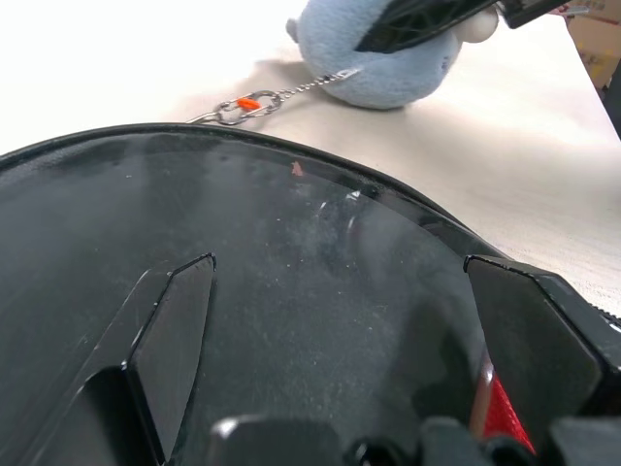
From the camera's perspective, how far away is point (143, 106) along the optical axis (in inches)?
7.71

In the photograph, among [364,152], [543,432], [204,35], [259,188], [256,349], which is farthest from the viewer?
[204,35]

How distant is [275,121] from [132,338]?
15.6 cm

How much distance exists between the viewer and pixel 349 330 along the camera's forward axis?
0.107 m

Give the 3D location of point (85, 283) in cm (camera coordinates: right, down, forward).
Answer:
(-6.2, 1.4, 10.5)

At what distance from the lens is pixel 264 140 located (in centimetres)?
15.5

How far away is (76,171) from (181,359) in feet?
0.296

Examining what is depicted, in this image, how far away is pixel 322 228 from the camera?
132 millimetres

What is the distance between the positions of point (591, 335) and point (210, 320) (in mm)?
87

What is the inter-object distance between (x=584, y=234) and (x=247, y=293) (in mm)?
157

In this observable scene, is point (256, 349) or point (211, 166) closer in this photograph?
point (256, 349)

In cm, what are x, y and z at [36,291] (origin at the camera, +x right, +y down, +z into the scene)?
(-7.4, 1.5, 10.2)

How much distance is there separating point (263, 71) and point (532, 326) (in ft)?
0.707

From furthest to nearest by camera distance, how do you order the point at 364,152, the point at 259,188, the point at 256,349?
the point at 364,152, the point at 259,188, the point at 256,349

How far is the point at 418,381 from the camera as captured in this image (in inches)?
3.97

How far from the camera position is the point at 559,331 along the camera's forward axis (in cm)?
6.8

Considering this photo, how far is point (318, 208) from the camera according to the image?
0.454 feet

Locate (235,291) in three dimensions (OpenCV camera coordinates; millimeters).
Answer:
(-22, 17, 112)

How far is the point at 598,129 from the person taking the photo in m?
0.240

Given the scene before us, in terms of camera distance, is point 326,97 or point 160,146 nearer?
point 160,146

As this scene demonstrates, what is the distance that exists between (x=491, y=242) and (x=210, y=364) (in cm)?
12.4

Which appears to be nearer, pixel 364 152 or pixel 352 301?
pixel 352 301

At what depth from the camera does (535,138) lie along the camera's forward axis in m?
0.223
